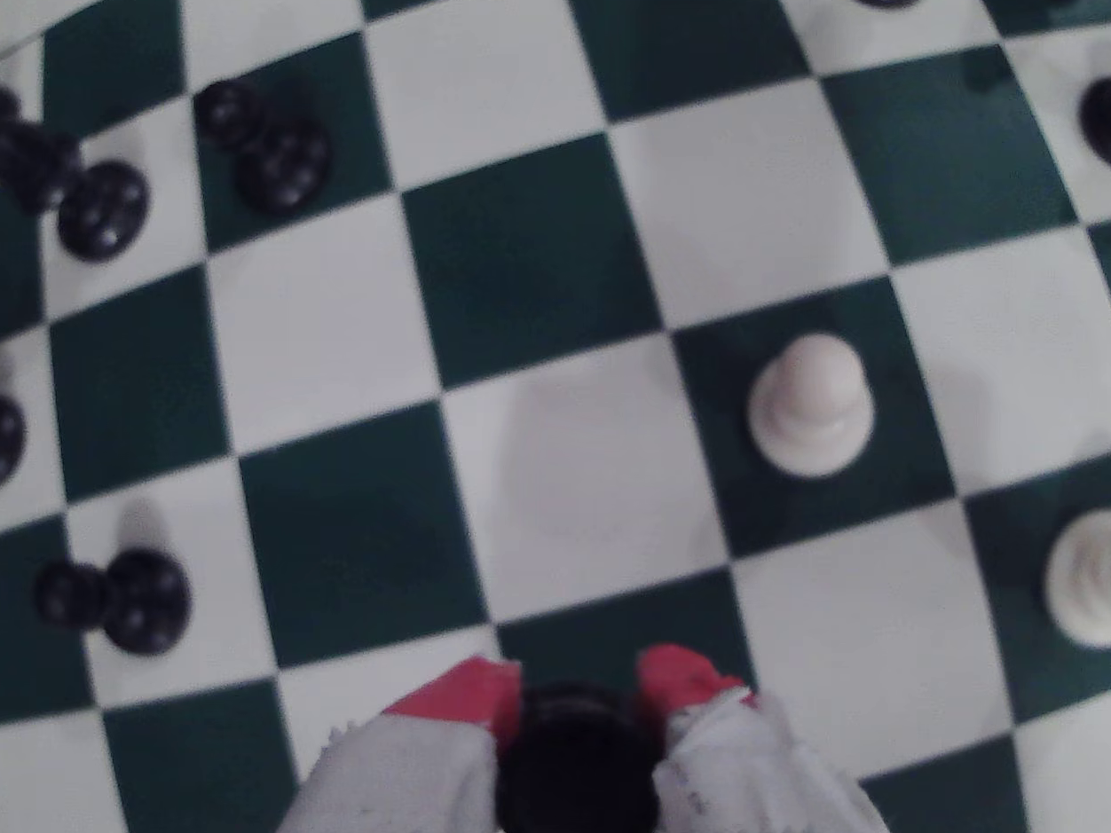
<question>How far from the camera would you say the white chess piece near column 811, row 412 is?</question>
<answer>14.0 cm</answer>
